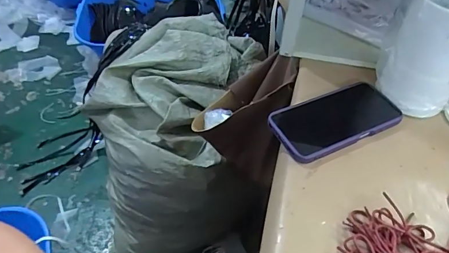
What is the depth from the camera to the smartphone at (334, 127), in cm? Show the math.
Edge pixels: (280, 142), (386, 98)
Actual span parallel to the image plane ≈ 14.4 cm
Span in pixels = √((386 − 280)² + (142 − 98)²) = 115 px
Focal length ≈ 380 px
Distance = focal length × actual span ÷ span in pixels = 380 × 14.4 ÷ 115 = 47.6 cm
